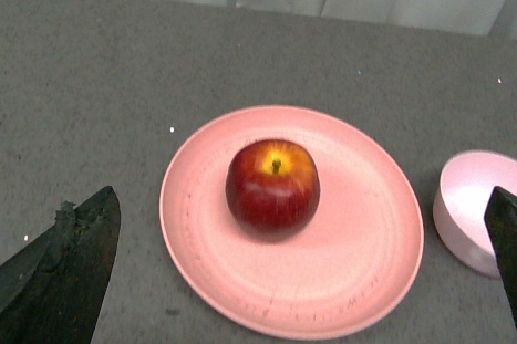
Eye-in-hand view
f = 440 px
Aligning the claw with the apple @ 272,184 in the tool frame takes 1 mm right and 142 mm down.
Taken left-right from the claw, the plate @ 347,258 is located 66 mm right.
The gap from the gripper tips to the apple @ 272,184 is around 235 mm.
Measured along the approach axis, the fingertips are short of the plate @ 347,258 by 189 mm.
